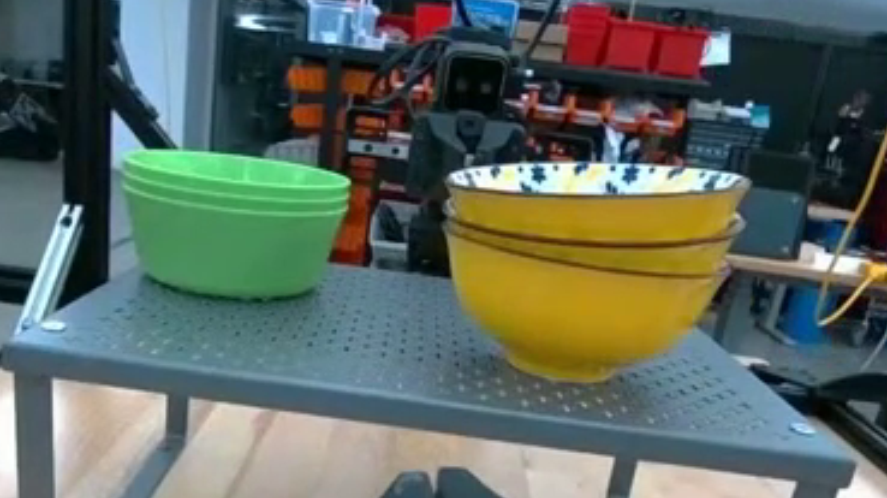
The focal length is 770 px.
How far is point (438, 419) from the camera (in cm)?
29.2
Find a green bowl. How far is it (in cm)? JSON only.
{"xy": [227, 253], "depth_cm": 37.9}
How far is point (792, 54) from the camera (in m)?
4.391
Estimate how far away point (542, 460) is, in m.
0.590
